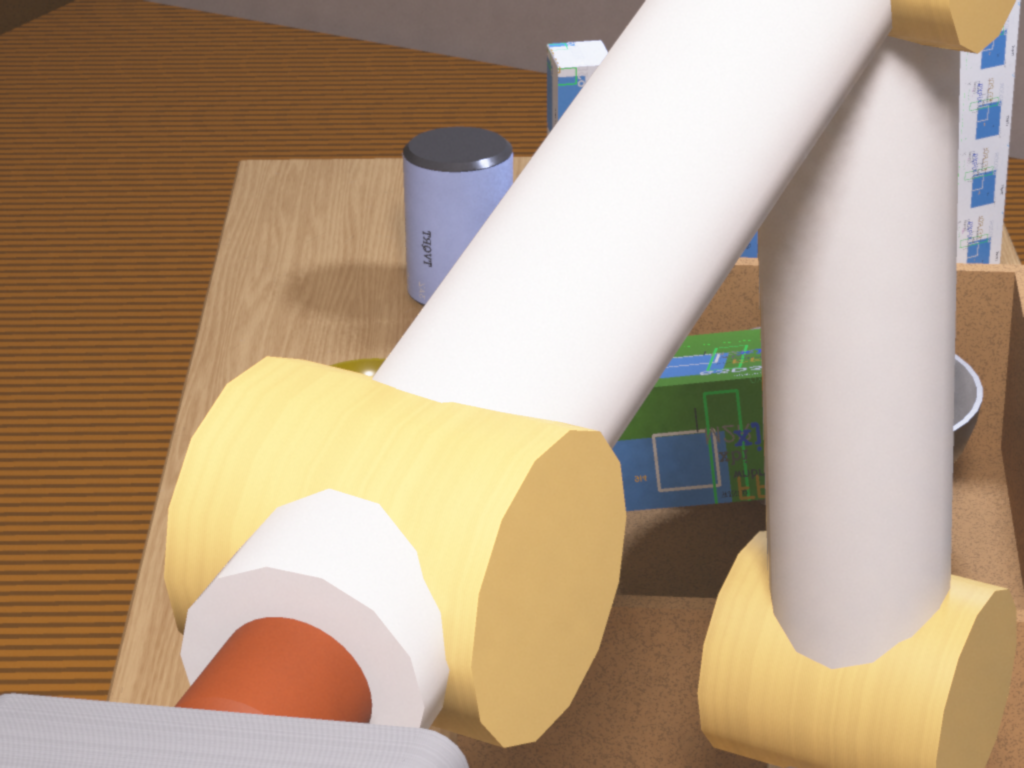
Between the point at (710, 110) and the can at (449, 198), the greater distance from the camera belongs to the can at (449, 198).
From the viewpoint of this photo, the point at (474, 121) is 464.1 centimeters away.
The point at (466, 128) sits 178.8 centimeters from the camera.
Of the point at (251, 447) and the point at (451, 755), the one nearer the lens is the point at (451, 755).
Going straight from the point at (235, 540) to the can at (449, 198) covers 102.0 centimeters.
